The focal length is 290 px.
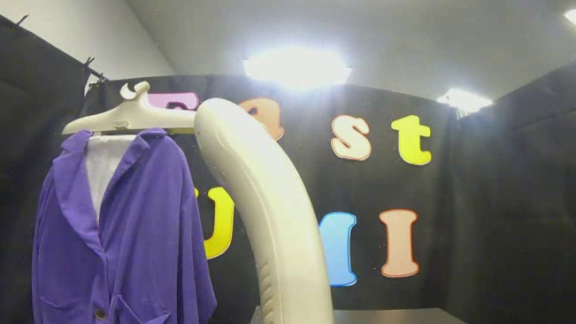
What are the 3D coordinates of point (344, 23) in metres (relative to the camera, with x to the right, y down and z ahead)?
(0.499, -1.560, 2.456)

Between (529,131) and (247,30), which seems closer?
(529,131)

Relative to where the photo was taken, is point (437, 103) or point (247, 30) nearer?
point (437, 103)

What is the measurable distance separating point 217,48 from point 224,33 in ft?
0.972

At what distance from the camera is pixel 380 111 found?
4.191 feet

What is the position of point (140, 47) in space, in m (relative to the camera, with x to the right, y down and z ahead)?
(-1.415, -1.378, 2.378)

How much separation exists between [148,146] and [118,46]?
7.202 ft

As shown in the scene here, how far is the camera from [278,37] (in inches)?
109.22

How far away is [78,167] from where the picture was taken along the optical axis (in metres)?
0.486

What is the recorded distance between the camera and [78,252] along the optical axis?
16.26 inches

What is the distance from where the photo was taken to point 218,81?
1229 mm

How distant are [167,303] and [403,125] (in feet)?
3.974

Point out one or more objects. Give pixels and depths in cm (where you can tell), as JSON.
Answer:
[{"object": "cream garment steamer", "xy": [284, 266], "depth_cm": 11.2}, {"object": "white hanger", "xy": [125, 118]}, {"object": "purple jacket", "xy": [120, 275], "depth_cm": 40.2}]

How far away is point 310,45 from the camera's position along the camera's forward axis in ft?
9.443

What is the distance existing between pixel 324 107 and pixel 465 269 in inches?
38.76

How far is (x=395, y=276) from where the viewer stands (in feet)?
3.226

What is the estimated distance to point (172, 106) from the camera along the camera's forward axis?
3.755 feet

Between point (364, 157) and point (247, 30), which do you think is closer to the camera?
point (364, 157)
